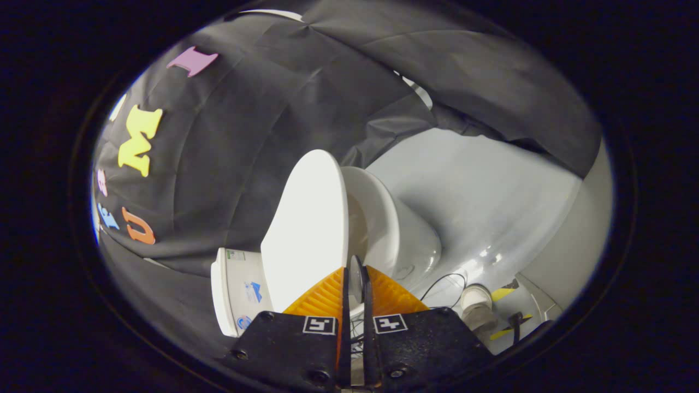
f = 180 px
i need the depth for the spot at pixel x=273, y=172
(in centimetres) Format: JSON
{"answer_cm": 73.3}
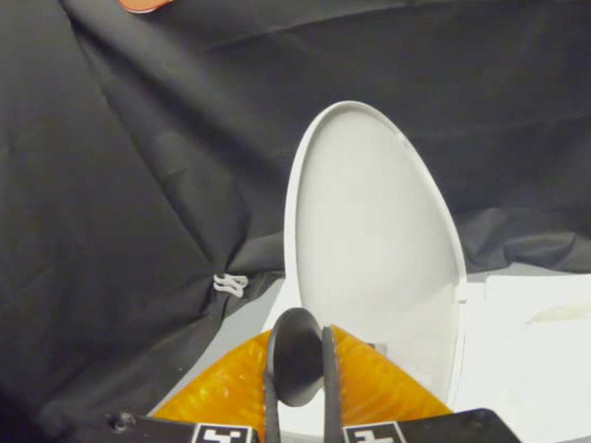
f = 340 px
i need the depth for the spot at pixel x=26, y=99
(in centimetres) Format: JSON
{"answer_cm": 60.1}
